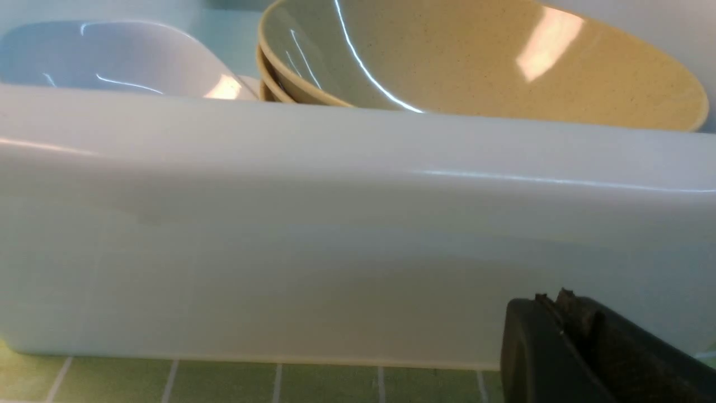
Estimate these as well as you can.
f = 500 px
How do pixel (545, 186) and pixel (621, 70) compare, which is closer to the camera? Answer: pixel (545, 186)
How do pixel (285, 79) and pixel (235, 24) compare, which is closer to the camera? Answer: pixel (285, 79)
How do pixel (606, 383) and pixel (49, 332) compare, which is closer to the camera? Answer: pixel (606, 383)
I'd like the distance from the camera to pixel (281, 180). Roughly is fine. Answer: 139 millimeters
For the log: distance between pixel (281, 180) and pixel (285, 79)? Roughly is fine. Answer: 95 millimeters
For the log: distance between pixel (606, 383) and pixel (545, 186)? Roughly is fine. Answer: 67 millimeters
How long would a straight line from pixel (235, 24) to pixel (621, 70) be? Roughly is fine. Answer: 397 millimeters
